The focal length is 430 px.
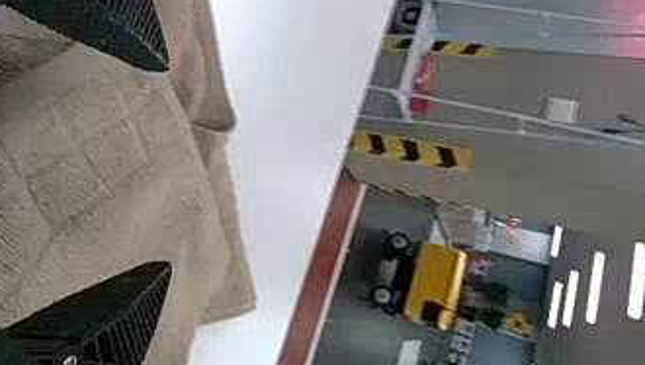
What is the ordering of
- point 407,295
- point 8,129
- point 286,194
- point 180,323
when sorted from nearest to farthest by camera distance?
point 8,129
point 180,323
point 286,194
point 407,295

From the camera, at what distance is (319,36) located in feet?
1.528

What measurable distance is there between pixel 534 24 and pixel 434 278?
7.959 feet

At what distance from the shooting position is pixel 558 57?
211.3cm

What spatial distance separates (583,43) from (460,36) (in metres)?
0.622

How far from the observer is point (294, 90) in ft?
1.448

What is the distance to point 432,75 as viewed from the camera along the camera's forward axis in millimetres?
2323

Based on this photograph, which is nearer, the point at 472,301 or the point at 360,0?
the point at 360,0

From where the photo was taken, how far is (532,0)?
231.6 cm

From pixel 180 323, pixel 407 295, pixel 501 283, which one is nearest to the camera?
pixel 180 323

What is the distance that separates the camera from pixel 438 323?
3.776 meters

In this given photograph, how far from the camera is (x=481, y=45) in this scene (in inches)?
89.51

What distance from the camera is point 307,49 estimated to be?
0.449 metres

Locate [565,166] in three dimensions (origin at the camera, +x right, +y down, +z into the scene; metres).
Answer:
(1.127, -0.073, 1.924)

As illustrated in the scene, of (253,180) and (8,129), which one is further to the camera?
(253,180)

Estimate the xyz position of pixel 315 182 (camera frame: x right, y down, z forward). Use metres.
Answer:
(-0.008, 0.000, 0.532)

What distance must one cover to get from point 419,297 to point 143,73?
392.9 centimetres

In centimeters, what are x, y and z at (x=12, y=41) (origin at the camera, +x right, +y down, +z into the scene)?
(-14.3, -6.5, 19.5)

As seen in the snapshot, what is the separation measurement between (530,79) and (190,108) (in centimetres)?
220.9

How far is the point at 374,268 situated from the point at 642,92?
8.633ft

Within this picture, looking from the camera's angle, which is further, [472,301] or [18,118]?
[472,301]

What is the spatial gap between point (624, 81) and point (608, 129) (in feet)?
0.983

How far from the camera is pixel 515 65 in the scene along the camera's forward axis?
217.6 centimetres
